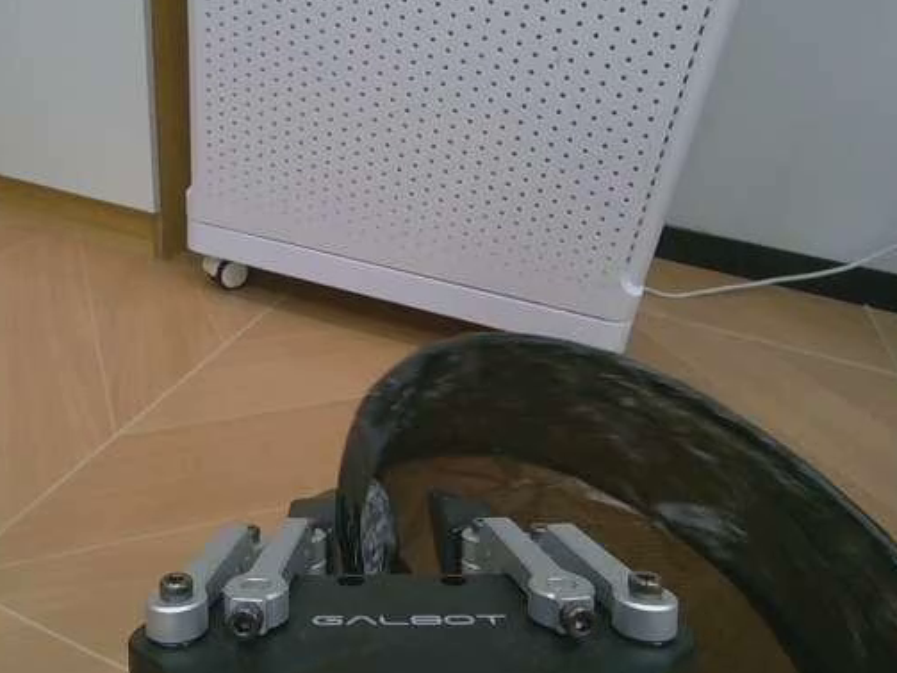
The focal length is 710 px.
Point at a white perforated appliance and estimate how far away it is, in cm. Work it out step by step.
Location: (448, 102)
Edges: (193, 132), (691, 132)
Apparent size = 691 - 193 = 498 px
Actual size ≈ 53.3 cm
Distance = focal length · actual size / apparent size = 710 · 53.3 / 498 = 76.0 cm
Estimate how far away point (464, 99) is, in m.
0.699
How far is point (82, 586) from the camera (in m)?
0.505
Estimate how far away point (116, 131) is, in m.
0.903
